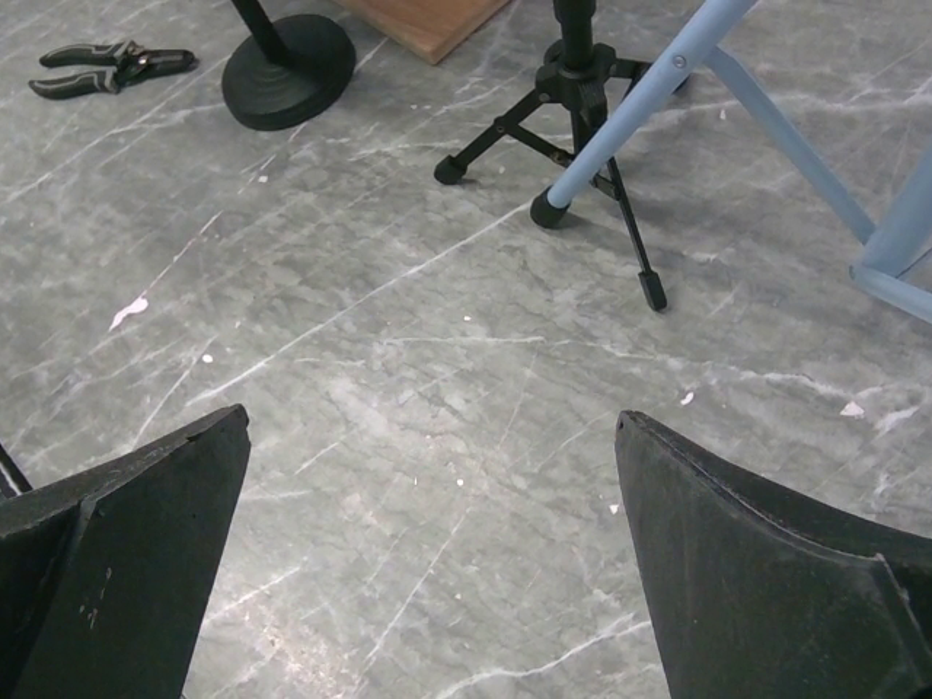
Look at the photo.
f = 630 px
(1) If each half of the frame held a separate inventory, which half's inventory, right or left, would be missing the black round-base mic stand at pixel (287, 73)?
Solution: right
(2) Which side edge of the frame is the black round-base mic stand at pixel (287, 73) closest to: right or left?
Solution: left
